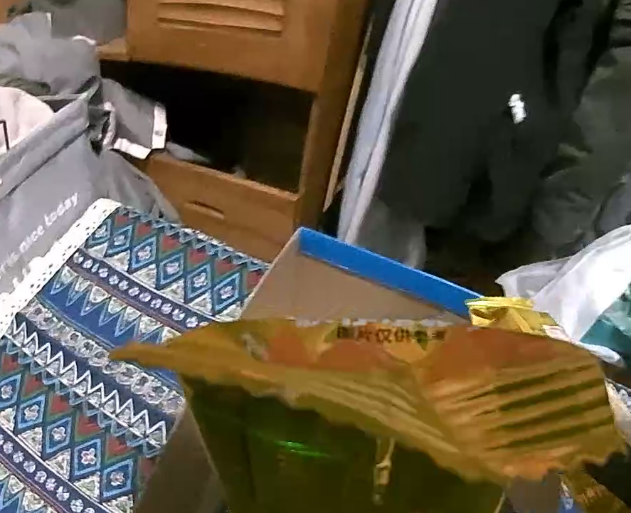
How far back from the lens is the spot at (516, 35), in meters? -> That's 0.440 m.
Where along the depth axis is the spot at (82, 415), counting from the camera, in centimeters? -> Around 32.6 cm.
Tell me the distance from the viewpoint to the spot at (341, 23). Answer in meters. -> Estimated at 0.578 m.
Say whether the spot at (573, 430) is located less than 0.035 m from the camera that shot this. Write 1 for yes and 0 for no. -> 0
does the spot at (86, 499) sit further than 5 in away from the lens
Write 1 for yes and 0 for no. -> 1
